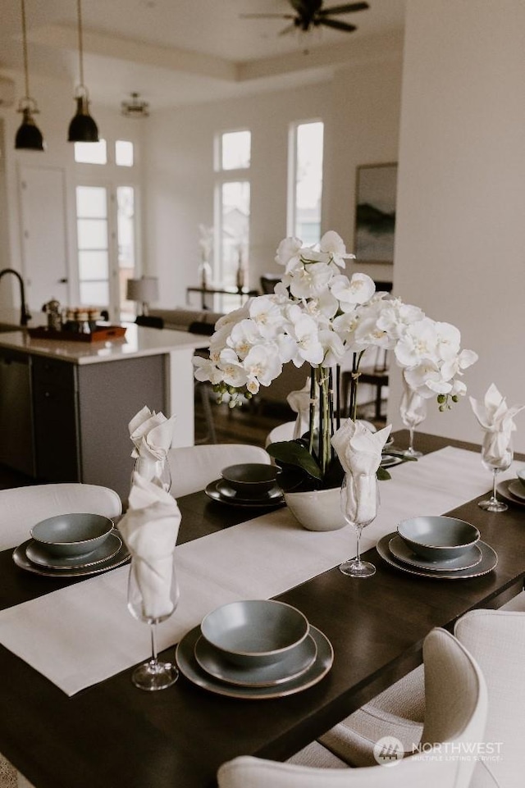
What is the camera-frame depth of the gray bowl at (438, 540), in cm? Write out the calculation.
Edge pixels: (397, 534), (480, 534)
True size across the view ≈ 18.1 cm
Size in pixels = 480 − 397 = 83 px
Focal length ≈ 740 px
Distance from the camera = focal length × true size ÷ size in pixels = 740 × 18.1 ÷ 83 = 161.4 cm
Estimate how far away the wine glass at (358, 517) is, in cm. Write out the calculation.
Edge pixels: (360, 474), (357, 577)
True size across the view ≈ 21.2 cm
Size in pixels = √((360 − 357)² + (577 − 474)²) = 103 px
Distance from the camera = focal length × true size ÷ size in pixels = 740 × 21.2 ÷ 103 = 152.3 cm
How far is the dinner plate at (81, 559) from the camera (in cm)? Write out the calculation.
Edge pixels: (25, 554), (123, 546)
True size across the view ≈ 20.7 cm
Size in pixels = √((123 − 25)² + (554 − 546)²) = 98 px
Distance from the camera = focal length × true size ÷ size in pixels = 740 × 20.7 ÷ 98 = 156.3 cm
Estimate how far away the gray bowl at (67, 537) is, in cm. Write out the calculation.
Edge pixels: (30, 533), (114, 526)
True size across the view ≈ 18.5 cm
Size in pixels = √((114 − 30)² + (533 − 526)²) = 84 px
Distance from the camera = focal length × true size ÷ size in pixels = 740 × 18.5 ÷ 84 = 163.0 cm
